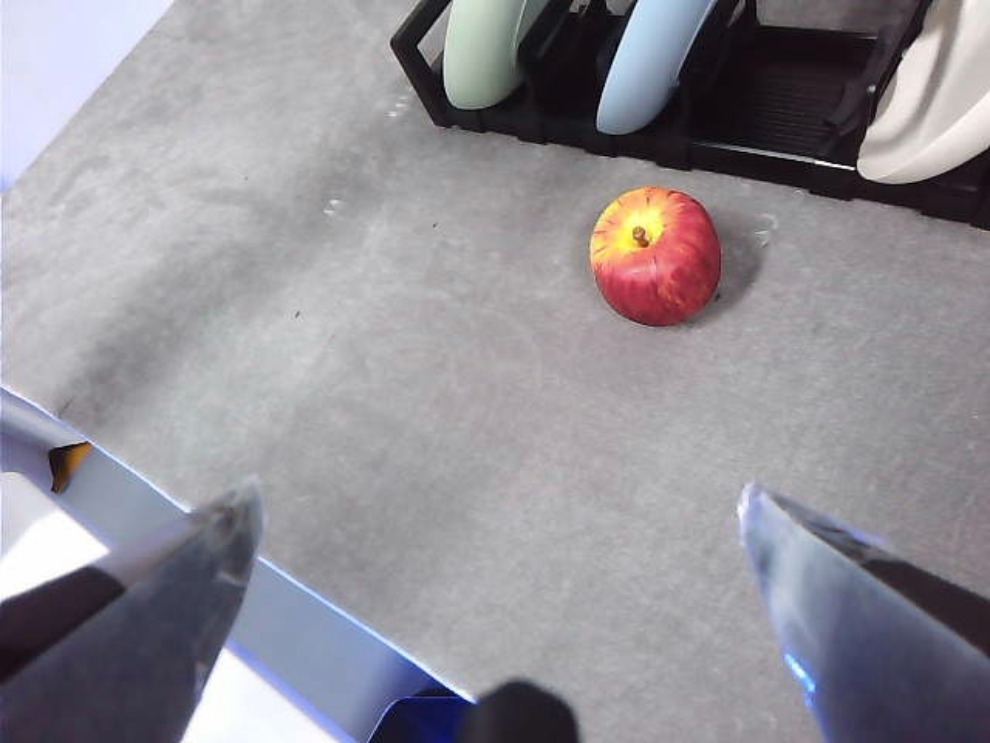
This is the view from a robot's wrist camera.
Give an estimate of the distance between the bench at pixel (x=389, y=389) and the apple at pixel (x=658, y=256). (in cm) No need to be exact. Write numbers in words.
twenty centimetres
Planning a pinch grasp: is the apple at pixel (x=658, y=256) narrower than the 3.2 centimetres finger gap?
no
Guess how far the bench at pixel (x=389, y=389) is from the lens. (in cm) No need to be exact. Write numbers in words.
forty-six centimetres
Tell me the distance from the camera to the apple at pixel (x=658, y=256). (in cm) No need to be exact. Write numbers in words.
thirty-six centimetres
